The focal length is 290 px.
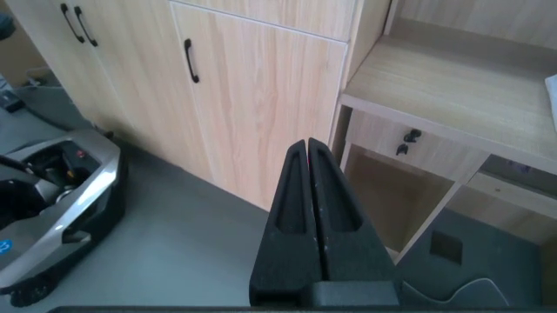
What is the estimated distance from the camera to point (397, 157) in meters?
0.673

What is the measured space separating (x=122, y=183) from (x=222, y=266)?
472 millimetres

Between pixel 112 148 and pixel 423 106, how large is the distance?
39.23 inches

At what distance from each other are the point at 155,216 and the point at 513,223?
1.368 meters

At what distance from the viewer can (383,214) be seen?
3.449 feet

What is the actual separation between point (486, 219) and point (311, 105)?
94.3 cm

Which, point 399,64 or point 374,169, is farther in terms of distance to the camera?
point 374,169

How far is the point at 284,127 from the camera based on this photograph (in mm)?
750

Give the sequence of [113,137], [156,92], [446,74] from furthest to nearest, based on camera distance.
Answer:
[113,137] → [156,92] → [446,74]

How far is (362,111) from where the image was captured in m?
0.632

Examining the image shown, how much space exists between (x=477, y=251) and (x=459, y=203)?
0.604ft

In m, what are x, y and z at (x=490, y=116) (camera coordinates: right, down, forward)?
(0.431, -0.093, 0.578)

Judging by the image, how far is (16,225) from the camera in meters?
0.873

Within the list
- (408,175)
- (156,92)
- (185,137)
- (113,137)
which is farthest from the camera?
(113,137)

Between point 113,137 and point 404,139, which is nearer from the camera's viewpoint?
point 404,139

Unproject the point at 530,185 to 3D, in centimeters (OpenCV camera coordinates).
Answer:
(52.3, 4.9, 59.0)

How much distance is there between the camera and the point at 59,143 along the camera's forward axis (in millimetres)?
1031

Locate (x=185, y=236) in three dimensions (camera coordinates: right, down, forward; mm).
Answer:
(-348, 279, 1059)

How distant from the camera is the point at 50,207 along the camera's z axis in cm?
91.3

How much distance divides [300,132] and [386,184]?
56.7 centimetres

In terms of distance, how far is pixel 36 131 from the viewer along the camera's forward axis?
132.0 centimetres

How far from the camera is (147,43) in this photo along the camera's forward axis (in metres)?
0.766

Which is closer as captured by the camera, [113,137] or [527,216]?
[527,216]
